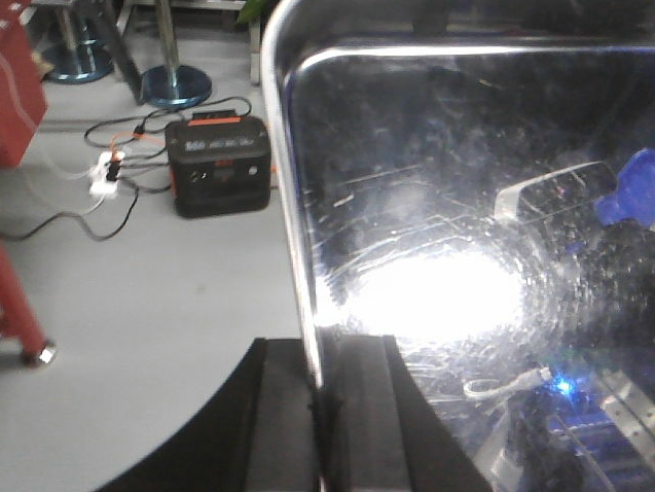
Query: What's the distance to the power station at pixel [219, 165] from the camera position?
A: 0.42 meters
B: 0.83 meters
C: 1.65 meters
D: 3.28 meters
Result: C
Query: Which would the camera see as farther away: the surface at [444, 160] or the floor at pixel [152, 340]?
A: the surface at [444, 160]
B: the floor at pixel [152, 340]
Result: B
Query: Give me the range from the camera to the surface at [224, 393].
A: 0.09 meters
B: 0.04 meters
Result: A
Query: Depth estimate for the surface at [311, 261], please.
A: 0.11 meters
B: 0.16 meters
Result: B
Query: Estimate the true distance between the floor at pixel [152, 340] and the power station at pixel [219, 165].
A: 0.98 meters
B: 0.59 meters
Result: B
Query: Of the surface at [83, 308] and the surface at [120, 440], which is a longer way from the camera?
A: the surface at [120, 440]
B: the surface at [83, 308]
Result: B
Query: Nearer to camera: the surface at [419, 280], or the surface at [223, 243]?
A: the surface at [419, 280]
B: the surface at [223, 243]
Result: A
